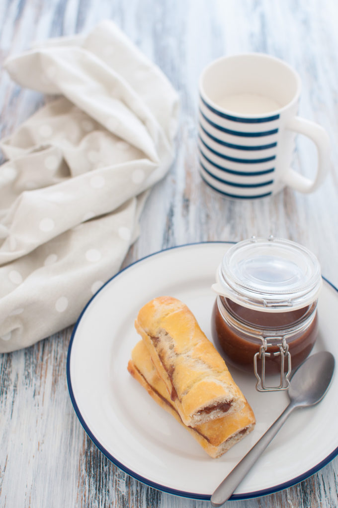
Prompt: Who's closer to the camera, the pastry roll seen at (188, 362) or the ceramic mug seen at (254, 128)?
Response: the pastry roll

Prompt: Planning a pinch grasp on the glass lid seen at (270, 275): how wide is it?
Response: 7 cm

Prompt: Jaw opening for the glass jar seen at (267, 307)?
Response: 7 cm

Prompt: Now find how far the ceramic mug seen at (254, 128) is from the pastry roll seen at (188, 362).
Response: 22 cm

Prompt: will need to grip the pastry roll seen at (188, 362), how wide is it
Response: 4 cm

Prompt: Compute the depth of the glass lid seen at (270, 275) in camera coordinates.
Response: 50 cm

